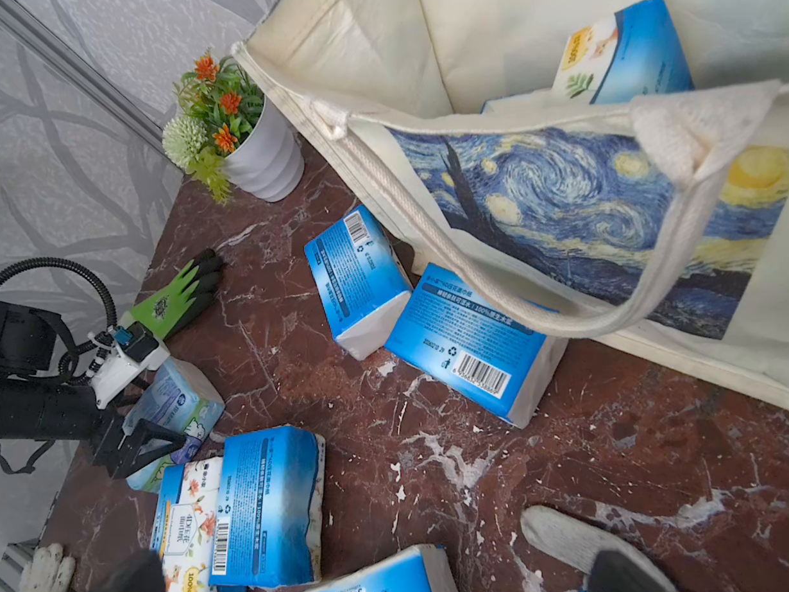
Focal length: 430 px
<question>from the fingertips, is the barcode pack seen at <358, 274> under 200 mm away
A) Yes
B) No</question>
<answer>B</answer>
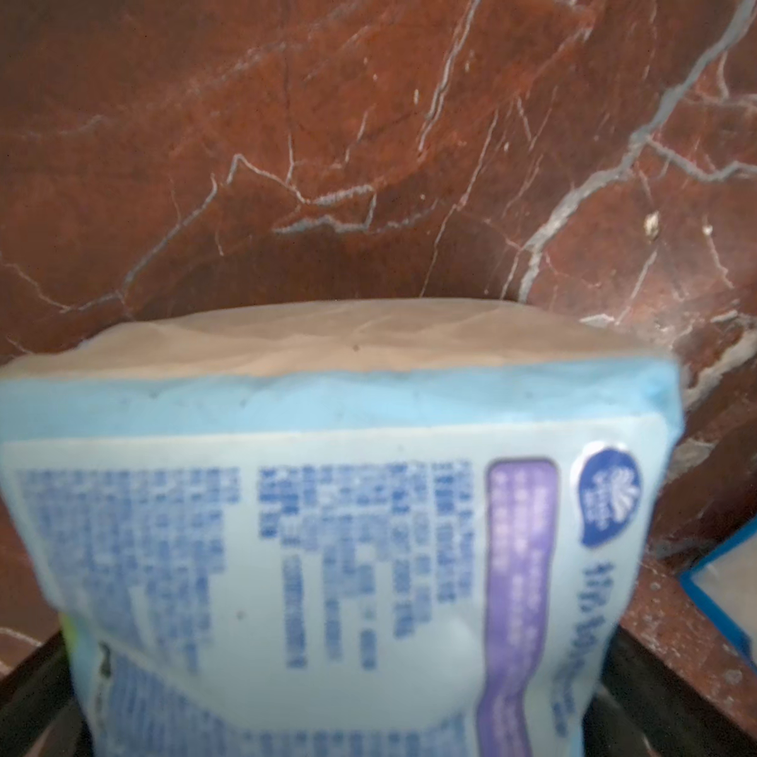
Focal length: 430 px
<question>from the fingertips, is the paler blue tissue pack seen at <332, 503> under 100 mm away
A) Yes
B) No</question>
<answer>A</answer>
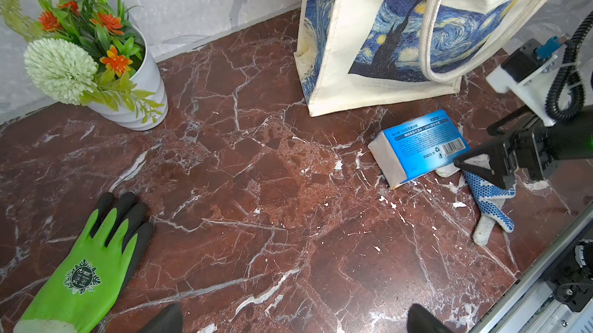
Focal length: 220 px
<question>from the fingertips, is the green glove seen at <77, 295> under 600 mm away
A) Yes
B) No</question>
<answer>A</answer>
